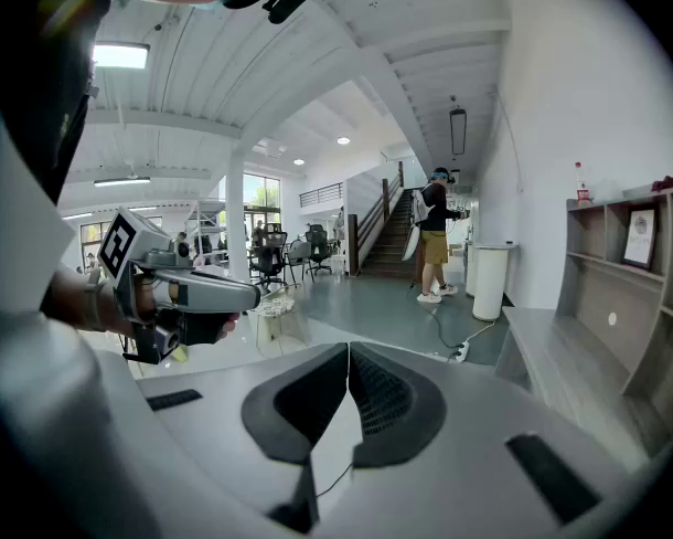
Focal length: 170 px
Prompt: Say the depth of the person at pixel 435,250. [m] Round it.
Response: 1.77 m.

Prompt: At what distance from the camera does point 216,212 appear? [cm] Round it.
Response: 275 cm.

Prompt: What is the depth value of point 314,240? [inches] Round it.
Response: 149 in.

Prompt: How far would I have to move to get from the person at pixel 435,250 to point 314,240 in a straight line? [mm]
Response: 2649 mm.

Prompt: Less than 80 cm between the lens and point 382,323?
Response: No.

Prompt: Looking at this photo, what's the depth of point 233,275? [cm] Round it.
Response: 256 cm.

